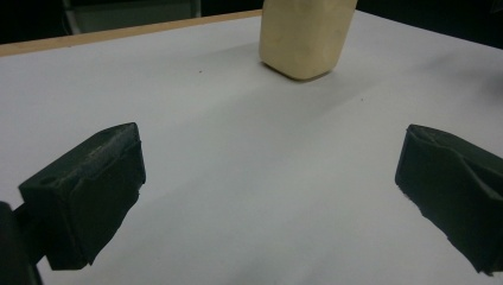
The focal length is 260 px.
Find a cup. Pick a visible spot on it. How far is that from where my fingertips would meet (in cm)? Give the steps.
Where the fingertips would meet: pixel (262, 131), depth ≈ 10.8 cm
Cup: pixel (305, 36), depth ≈ 26.6 cm
Forward = object depth - fingertip depth = 26.6 - 10.8 = 15.8 cm
Right of the fingertips ≈ 5.1 cm
Down from the fingertips ≈ -10.6 cm
Distance = √(forward² + right² + down²) = √(15.8² + 5.1² + (-10.6)²) = 19.7 cm
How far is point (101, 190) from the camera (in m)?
0.07
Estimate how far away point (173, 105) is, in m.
0.24
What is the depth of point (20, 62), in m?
0.28
